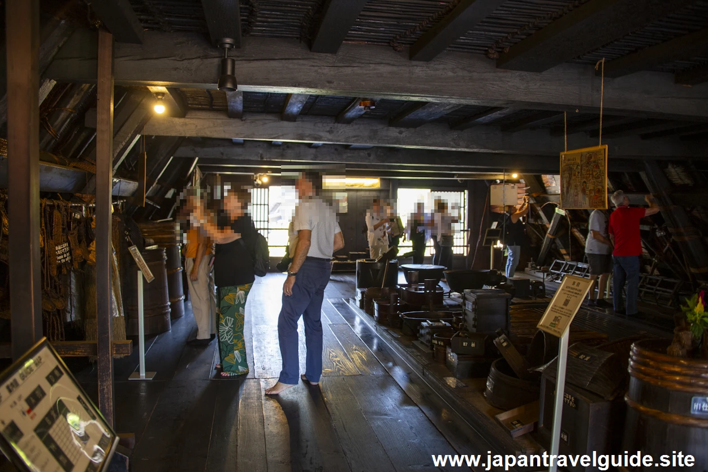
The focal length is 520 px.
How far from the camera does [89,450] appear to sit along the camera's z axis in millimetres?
1592

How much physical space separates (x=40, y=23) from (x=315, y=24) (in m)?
1.52

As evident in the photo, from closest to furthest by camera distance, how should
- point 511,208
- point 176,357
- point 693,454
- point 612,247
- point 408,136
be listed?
point 693,454, point 176,357, point 408,136, point 612,247, point 511,208

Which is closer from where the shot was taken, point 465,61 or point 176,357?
point 465,61

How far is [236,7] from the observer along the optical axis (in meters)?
2.65

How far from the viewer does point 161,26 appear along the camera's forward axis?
3.11m

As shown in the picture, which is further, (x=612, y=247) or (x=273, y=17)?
(x=612, y=247)

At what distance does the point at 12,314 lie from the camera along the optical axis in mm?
2216

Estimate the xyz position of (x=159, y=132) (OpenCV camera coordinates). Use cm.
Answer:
(-203, -107, 540)

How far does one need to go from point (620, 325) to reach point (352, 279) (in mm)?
5730

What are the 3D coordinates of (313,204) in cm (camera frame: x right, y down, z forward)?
(-30, -23, 379)

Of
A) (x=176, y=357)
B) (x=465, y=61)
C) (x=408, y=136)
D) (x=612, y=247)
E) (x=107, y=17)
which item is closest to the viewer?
(x=107, y=17)

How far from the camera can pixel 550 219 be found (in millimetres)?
11833

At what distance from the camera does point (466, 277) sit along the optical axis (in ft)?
27.2

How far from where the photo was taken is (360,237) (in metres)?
13.4

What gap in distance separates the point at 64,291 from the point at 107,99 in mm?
1846

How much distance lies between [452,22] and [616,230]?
206 inches

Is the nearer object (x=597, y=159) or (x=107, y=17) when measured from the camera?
(x=107, y=17)

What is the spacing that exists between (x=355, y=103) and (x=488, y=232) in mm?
6796

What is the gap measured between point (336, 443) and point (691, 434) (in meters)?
1.84

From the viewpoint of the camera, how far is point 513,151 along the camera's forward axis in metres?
6.50

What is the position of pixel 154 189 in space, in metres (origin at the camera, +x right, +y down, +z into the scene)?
(-2.98, -0.69, 7.73)

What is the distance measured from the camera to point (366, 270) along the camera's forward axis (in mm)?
8234
